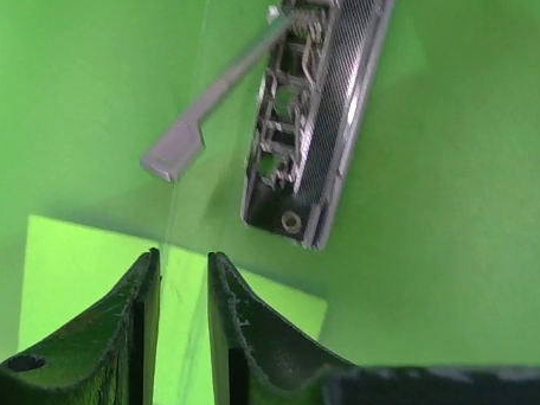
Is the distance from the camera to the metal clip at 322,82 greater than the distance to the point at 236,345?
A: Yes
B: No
A: Yes
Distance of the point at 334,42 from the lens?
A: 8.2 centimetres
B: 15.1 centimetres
B: 15.1 centimetres
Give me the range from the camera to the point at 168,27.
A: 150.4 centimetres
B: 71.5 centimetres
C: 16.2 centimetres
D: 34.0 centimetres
C: 16.2 centimetres
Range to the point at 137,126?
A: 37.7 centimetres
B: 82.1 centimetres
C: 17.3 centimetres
C: 17.3 centimetres
